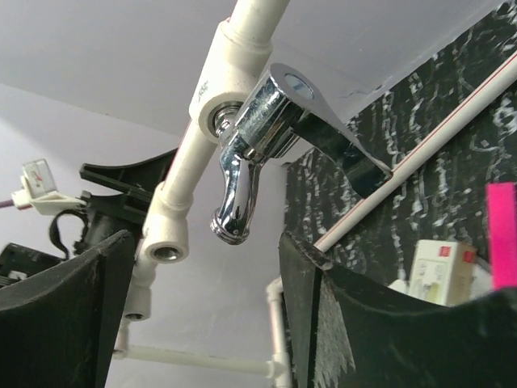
I'd like the distance from the camera to the pink strip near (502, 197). Report lengths in millimeters. A rough figure will do. Say it as you would aloud. Three hundred ninety-nine millimetres.
Operator check: the faucet left or right of TCP? Right.
How far ahead of the fingertips is the faucet, measured along the gripper's pointing direction? Report lengths in millimeters. A rough figure will do. Say it as you would aloud. Twenty-eight millimetres.
Determine whether the pink strip is positioned to the right of the gripper in the frame. Yes.
